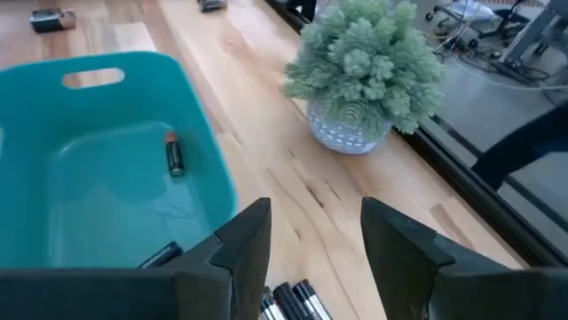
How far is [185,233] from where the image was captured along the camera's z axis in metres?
0.235

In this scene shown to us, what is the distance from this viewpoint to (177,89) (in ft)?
0.866

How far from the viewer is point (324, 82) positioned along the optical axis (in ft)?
0.815

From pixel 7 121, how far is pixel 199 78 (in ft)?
0.650

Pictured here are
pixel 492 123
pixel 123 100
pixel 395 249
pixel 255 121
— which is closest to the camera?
pixel 395 249

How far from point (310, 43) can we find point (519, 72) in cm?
289.3

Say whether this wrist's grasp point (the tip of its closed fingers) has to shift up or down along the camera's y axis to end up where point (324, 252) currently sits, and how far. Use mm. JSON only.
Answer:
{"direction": "down", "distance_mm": 59}

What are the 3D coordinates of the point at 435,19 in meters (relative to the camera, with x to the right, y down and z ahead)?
(1.406, -1.354, 2.716)

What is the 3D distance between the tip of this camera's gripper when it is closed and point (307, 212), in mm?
162

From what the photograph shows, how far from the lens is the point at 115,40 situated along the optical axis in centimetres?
40.2

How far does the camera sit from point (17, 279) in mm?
35

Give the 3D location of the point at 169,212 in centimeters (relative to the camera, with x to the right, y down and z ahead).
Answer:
(-10.1, 4.3, 24.6)

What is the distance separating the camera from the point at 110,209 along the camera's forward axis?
24.1 cm

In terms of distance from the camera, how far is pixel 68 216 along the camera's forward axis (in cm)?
23.2

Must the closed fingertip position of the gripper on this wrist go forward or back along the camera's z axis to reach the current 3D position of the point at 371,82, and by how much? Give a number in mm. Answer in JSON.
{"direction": "forward", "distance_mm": 119}

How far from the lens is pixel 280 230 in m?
0.253

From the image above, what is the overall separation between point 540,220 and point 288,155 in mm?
1697

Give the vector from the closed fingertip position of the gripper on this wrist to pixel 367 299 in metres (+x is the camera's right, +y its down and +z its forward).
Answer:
(0.053, 0.090, 0.117)

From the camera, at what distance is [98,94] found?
10.38 inches

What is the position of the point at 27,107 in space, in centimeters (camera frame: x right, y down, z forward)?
(-21.5, -4.5, 23.5)

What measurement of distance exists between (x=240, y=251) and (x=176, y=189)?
8.44 inches

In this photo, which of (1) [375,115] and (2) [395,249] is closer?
(2) [395,249]

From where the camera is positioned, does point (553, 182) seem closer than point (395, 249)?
No

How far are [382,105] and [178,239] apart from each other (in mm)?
202

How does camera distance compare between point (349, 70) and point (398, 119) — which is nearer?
point (349, 70)

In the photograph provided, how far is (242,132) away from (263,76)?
114mm

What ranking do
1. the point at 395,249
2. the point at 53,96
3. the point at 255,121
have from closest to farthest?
1. the point at 395,249
2. the point at 53,96
3. the point at 255,121
